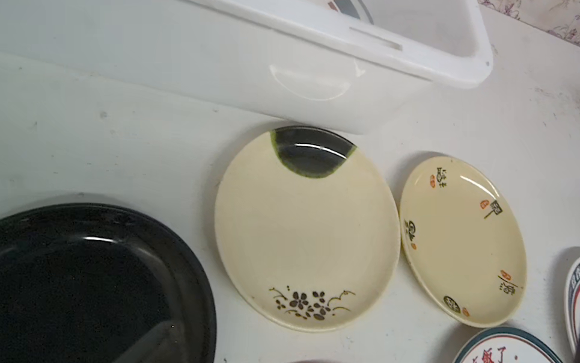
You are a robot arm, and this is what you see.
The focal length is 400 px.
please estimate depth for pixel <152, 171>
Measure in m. 0.318m
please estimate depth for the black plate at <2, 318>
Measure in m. 0.259m
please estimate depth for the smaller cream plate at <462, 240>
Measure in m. 0.385m
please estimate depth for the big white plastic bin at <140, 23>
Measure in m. 0.258m
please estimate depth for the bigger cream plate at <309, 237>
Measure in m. 0.334m
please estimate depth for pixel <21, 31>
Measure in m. 0.282m
